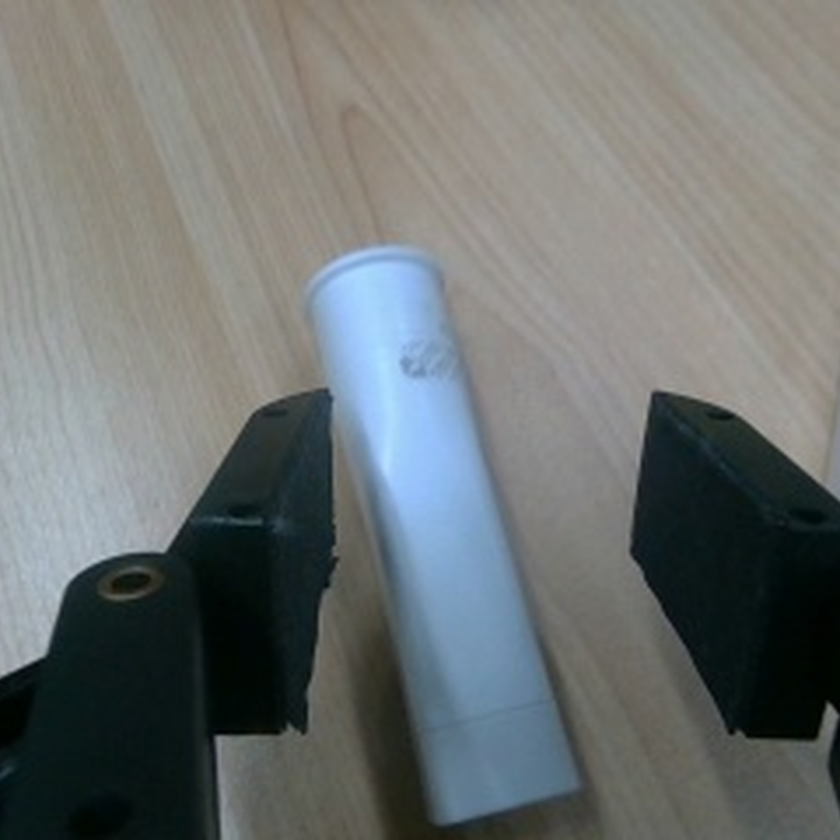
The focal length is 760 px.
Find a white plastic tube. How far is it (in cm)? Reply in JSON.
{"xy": [488, 722], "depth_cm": 10.5}
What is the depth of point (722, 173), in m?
0.181
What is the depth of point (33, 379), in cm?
14.4
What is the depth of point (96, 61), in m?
0.186
